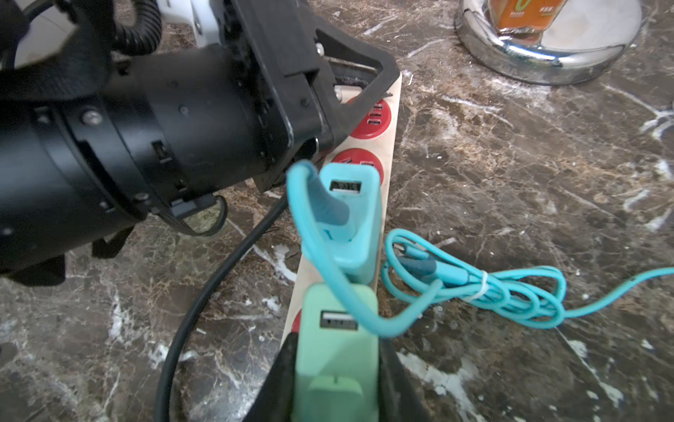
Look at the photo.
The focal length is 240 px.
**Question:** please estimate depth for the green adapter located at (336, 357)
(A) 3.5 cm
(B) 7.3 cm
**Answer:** B

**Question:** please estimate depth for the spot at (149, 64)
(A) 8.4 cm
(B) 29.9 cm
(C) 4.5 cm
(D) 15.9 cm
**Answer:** A

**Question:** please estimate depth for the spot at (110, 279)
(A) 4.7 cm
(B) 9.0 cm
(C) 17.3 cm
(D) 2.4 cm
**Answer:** C

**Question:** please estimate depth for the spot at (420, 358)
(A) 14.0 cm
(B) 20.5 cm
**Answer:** A

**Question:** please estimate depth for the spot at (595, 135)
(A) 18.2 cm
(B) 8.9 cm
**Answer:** A

